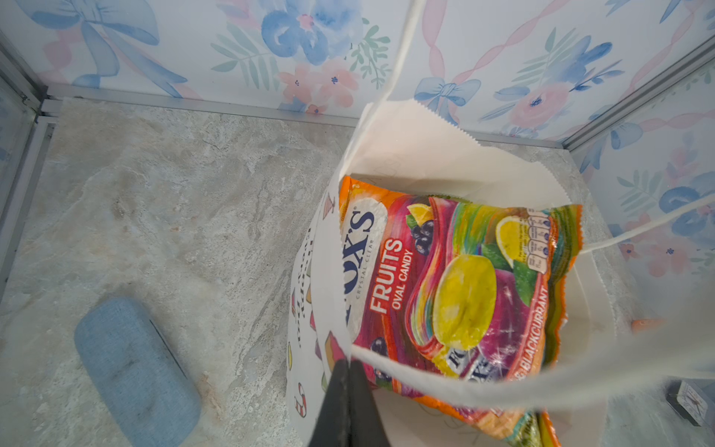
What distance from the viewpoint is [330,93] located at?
47.8 cm

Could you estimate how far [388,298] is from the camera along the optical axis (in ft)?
0.495

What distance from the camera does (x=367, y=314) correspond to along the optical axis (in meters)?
0.151

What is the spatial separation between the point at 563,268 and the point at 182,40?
1.662ft

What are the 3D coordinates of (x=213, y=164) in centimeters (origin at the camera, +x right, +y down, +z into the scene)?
(-21.3, -9.1, 38.4)

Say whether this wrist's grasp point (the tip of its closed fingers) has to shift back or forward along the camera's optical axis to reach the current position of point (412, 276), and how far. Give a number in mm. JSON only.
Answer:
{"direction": "forward", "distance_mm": 57}

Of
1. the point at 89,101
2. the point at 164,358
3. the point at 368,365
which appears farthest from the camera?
the point at 89,101

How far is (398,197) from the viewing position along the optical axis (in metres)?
0.175

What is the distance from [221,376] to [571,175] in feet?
3.064

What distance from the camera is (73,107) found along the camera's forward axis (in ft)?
1.169

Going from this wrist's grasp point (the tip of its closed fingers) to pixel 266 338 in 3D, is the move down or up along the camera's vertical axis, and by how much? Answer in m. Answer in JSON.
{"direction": "down", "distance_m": 0.082}

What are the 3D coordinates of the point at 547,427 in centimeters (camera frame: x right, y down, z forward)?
(10.0, 9.6, 12.8)

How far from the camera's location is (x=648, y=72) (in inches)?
22.50

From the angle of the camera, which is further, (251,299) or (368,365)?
(251,299)

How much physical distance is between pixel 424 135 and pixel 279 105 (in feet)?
1.313

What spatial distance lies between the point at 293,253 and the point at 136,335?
0.620 ft

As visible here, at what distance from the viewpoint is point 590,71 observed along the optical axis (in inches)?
21.26

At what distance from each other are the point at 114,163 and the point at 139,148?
3.6 cm

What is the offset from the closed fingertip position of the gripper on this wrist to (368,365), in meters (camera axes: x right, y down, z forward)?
(0.009, 0.022, 0.046)

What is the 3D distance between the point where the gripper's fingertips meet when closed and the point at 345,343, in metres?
0.012

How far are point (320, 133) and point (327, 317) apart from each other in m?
0.410

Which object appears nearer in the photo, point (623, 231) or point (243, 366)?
point (243, 366)

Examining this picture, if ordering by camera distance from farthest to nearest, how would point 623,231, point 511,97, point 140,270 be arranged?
point 623,231
point 511,97
point 140,270

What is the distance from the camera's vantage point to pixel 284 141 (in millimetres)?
435

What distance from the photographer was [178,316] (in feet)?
0.993

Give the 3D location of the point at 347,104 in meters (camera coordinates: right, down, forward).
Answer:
(-0.010, -0.232, 0.504)

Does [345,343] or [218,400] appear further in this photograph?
[218,400]
